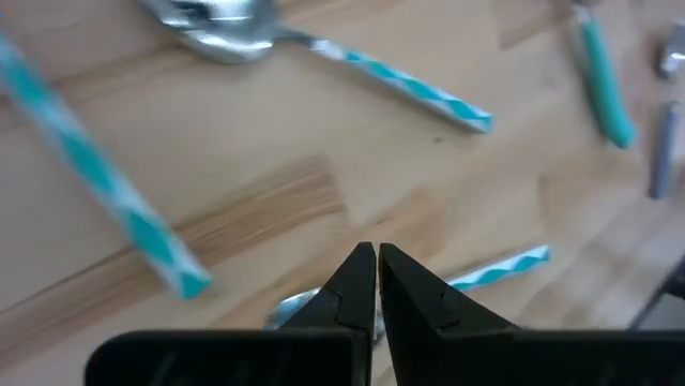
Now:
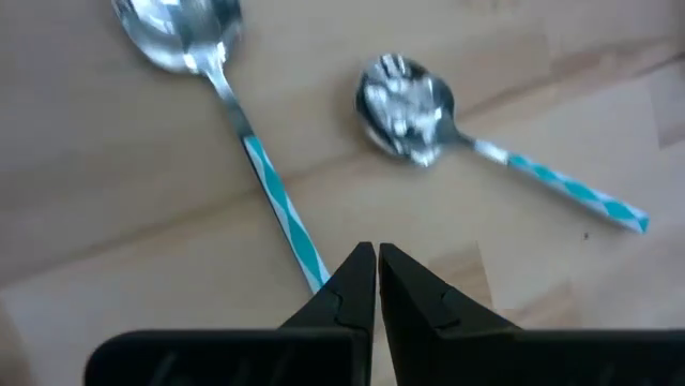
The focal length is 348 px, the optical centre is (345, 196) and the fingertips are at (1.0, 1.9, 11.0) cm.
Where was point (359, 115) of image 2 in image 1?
out of view
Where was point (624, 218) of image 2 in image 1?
[470, 118]
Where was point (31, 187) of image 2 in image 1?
out of view
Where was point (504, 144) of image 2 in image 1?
[341, 40]
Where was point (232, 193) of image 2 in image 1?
out of view
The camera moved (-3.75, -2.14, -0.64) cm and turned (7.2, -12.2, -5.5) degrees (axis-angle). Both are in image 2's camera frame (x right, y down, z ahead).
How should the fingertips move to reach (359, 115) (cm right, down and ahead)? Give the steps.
Same point in image 1: out of view, so can't triangulate
Estimated depth ≈ 12.4 cm
Right of the camera = (x - centre x) * depth / focal length = (359 - 345) * 12.4 / 348 = 0.5 cm
Down from the camera = (y - centre y) * depth / focal length = (115 - 196) * 12.4 / 348 = -2.9 cm
From the fingertips = (right, down, depth) - fingertips = (0.5, -2.9, 12.4) - (1.0, 1.9, 11.0) = (-0.5, -4.8, 1.4) cm
Between the fingers? no
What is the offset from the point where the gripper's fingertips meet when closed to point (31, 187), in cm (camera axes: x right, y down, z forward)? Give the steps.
Same point in image 1: out of view, so can't triangulate
Estimated depth ≈ 10.5 cm
Right of the camera = (x - centre x) * depth / focal length = (31 - 345) * 10.5 / 348 = -9.5 cm
Down from the camera = (y - centre y) * depth / focal length = (187 - 196) * 10.5 / 348 = -0.3 cm
From the fingertips = (right, down, depth) - fingertips = (-9.5, -0.3, 10.5) - (1.0, 1.9, 11.0) = (-10.5, -2.2, -0.5) cm
Between the fingers? no
